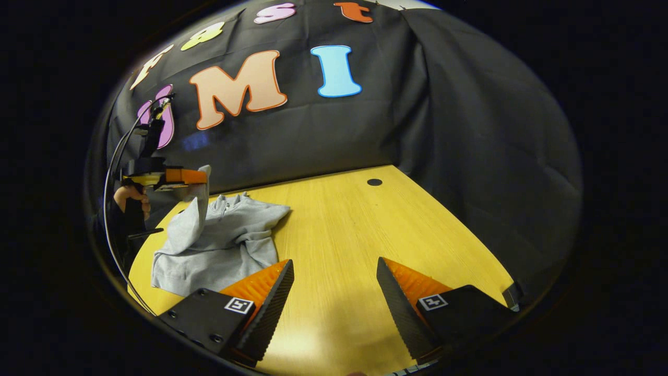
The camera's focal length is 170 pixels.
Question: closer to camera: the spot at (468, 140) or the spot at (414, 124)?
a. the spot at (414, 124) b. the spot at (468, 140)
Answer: b. the spot at (468, 140)

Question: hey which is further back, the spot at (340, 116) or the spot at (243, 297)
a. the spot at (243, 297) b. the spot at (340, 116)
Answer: b. the spot at (340, 116)

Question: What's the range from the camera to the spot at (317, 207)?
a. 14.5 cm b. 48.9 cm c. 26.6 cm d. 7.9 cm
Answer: b. 48.9 cm

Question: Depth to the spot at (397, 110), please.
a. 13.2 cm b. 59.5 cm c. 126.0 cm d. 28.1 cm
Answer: b. 59.5 cm

